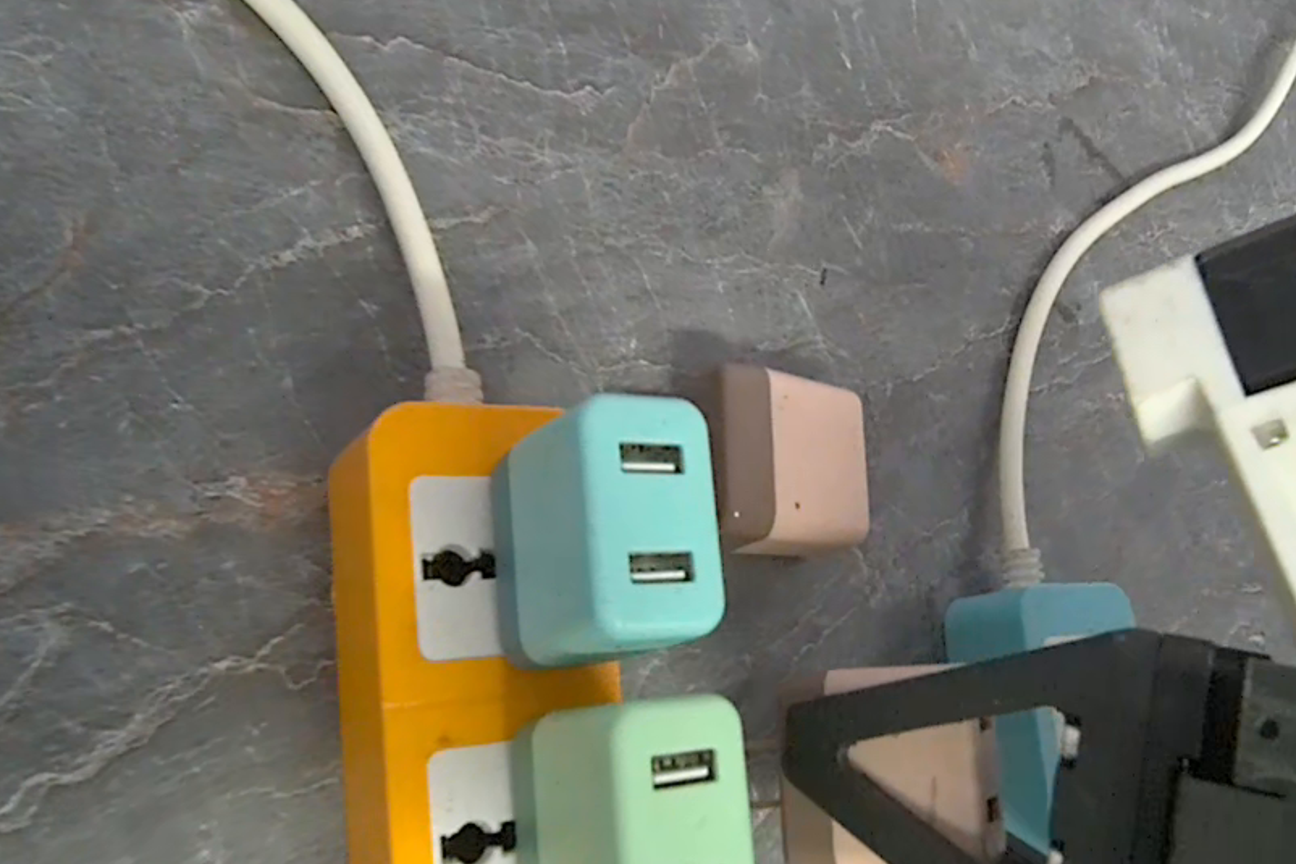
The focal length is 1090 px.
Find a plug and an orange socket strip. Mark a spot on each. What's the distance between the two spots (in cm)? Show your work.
Plug: at (605, 485), depth ≈ 18.5 cm
Orange socket strip: at (443, 700), depth ≈ 20.8 cm
Offset across the image ≈ 5.1 cm
Depth offset = 20.8 - 18.5 = 2.3 cm
Total distance = sqrt(offset across the image^2 + depth offset^2) = sqrt(5.1^2 + 2.3^2) = 5.6 cm
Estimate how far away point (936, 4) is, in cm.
38.7
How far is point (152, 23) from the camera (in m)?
0.23
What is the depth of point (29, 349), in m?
0.21
